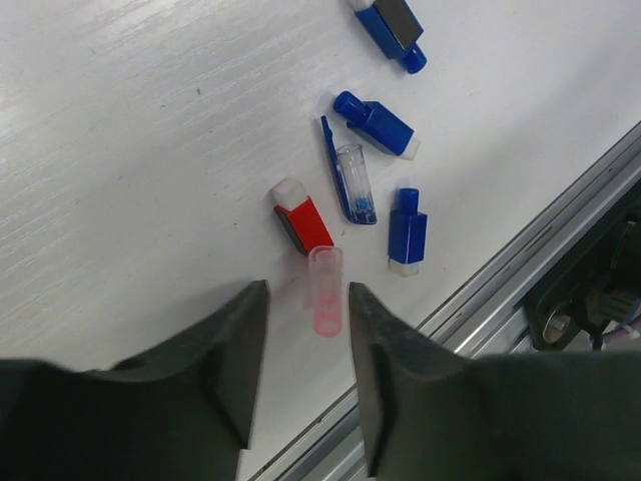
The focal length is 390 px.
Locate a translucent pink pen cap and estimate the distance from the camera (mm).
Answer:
(326,292), 163 mm

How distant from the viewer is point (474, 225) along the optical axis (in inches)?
8.38

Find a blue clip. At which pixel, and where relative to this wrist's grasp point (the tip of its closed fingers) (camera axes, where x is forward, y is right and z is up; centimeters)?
(352, 180), offset (0.9, 1.7, 4.2)

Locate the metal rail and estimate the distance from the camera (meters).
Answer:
(522, 250), 0.246 meters

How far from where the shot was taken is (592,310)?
29.9cm

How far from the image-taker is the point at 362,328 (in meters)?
0.10

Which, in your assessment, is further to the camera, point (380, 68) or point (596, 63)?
point (596, 63)

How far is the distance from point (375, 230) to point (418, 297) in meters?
0.05

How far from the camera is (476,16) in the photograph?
0.17m

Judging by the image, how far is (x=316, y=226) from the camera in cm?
14.9

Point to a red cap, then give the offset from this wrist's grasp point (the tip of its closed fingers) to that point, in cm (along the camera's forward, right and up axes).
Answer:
(300, 218), offset (-0.5, -0.2, 2.6)

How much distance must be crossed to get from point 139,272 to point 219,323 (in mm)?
51

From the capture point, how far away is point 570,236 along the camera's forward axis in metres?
0.27

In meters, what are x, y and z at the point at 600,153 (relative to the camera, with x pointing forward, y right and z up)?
(0.256, 0.183, 0.061)

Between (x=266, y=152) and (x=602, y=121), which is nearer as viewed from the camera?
(x=266, y=152)

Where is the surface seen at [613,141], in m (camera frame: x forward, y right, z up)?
(0.259, 0.194, 0.070)

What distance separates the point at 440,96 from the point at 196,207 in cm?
11.7

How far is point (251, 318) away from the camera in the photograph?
11.2 cm

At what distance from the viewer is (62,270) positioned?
12.1 centimetres

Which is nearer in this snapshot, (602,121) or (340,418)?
(340,418)

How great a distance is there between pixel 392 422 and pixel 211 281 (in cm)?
10.6
